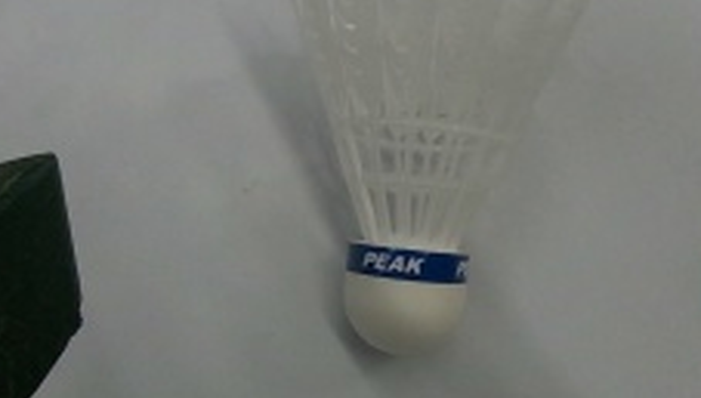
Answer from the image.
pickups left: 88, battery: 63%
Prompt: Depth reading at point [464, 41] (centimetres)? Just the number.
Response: 12.5

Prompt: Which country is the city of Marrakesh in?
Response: Morocco

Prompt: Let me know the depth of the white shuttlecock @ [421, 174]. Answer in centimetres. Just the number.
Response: 13.1

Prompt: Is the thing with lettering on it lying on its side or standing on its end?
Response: It's lying on its side.

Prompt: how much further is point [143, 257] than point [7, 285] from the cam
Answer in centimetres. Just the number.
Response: 8.3

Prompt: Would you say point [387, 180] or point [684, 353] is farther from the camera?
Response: point [684, 353]

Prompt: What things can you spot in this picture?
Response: A white shuttlecock, a dark green object, a pale surface

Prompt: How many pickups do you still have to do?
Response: I have 88 pickups left to do.

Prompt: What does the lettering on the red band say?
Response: The band is actually blue, and it says PEAK.

